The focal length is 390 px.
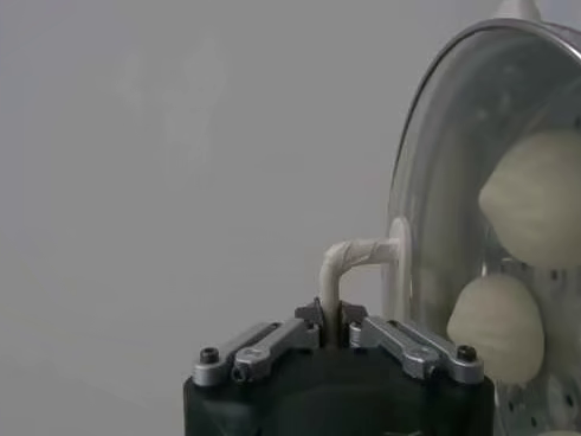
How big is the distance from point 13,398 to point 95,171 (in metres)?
0.316

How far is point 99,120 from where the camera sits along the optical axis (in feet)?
1.694

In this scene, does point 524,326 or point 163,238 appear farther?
point 163,238

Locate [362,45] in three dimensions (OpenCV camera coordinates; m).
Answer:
(0.101, -0.238, 0.540)

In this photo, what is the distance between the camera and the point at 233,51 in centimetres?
53.3

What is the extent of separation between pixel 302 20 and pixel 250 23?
0.072 metres

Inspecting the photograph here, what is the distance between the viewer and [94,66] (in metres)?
0.522

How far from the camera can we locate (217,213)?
0.510 metres

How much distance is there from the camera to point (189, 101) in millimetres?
521

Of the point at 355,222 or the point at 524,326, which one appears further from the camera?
the point at 355,222

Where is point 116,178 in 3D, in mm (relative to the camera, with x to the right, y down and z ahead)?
(-225, -51, 513)

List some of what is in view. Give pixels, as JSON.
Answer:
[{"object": "glass lid", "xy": [437, 178]}]

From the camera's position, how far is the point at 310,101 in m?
0.529

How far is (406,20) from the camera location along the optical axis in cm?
54.6

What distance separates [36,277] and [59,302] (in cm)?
4.5

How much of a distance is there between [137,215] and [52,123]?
0.163m

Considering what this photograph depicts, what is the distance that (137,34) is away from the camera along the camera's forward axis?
0.529 m

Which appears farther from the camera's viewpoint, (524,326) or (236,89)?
(236,89)
